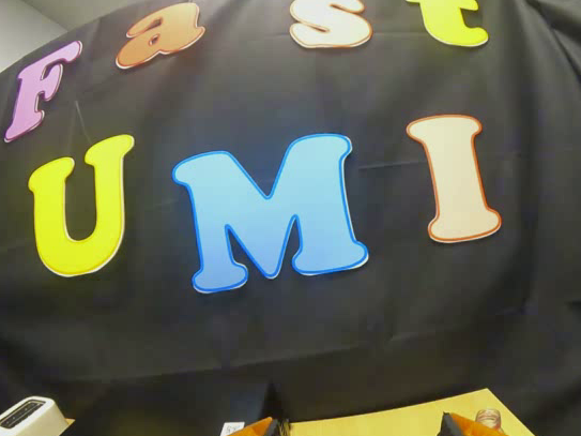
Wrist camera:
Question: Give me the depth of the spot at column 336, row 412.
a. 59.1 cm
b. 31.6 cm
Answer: a.

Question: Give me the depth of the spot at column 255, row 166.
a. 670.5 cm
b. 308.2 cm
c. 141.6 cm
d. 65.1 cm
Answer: d.

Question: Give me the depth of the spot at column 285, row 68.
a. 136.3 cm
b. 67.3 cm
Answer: b.

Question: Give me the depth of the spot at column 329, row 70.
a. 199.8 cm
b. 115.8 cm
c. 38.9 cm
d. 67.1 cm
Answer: d.

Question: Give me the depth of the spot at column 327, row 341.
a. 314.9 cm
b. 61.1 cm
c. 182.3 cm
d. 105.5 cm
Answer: b.

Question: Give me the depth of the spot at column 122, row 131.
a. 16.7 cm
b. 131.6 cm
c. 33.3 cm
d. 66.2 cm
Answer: d.

